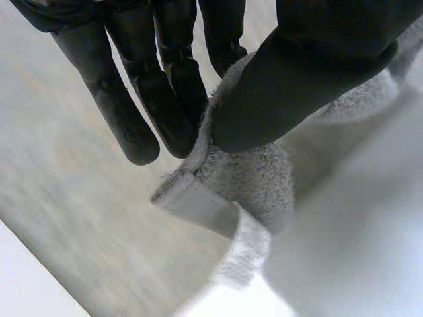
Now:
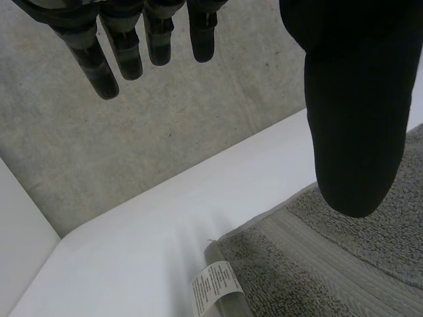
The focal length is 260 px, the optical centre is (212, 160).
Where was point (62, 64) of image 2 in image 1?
[140, 169]
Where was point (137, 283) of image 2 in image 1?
out of view
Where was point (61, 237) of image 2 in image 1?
out of view
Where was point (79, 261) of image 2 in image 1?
out of view
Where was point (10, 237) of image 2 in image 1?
out of view
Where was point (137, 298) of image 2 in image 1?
out of view
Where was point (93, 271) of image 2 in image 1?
out of view
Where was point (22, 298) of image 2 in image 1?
out of view
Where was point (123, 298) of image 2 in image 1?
out of view
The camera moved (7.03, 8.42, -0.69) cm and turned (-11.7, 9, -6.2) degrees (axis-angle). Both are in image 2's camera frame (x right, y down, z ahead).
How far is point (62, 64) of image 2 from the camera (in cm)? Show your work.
In image 1: (140, 169)
Lens distortion: small
Corrected for the turn = (140, 169) rotated by (11.7, -9, 6.2) degrees = (94, 104)
Disparity in y = 104 - 64 = 40 px
Pixels from centre = 104 - 160 = -56 px
Depth = (focal length * move down - pixels from centre * move ahead) / disparity = (260 * 8.42 - (-56) * (-0.69)) / 40 = (2189.2 - 38.64) / 40 = 2150.56 / 40 = 53.8 cm
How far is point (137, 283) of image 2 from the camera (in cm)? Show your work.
In image 1: out of view, so can't triangulate
Estimated depth ≈ 31.8 cm
